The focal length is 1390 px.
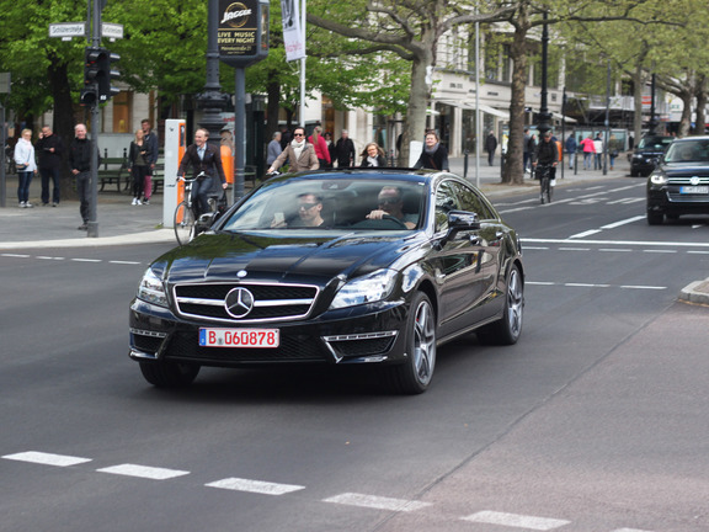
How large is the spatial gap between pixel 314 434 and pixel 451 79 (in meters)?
72.5

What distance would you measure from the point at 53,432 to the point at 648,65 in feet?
217

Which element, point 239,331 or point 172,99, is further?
point 172,99

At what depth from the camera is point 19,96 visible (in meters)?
44.9

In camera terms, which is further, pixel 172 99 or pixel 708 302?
pixel 172 99

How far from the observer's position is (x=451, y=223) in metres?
9.76

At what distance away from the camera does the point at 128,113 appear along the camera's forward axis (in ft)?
195

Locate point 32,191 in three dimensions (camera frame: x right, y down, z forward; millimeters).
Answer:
(-8808, -2038, 38049)

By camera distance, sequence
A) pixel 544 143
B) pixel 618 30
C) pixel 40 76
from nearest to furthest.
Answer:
pixel 544 143
pixel 40 76
pixel 618 30

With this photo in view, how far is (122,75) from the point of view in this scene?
37758 mm

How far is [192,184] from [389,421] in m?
14.9

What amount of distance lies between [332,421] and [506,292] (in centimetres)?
340

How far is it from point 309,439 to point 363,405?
1.07 meters

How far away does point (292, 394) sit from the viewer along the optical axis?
8.86m

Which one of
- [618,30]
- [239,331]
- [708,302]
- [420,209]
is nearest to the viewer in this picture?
[239,331]

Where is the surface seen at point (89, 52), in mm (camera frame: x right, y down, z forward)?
(-4257, -3427, 22323)

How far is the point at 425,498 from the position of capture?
20.1 ft

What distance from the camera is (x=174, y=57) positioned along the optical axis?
35.1 m

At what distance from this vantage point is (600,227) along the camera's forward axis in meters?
26.3

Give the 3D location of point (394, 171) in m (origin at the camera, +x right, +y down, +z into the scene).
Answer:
(0.30, -0.70, 10.37)

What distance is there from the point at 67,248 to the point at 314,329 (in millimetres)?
13481

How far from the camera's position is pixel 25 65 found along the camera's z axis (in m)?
35.0

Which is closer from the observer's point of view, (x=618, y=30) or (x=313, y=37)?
(x=313, y=37)
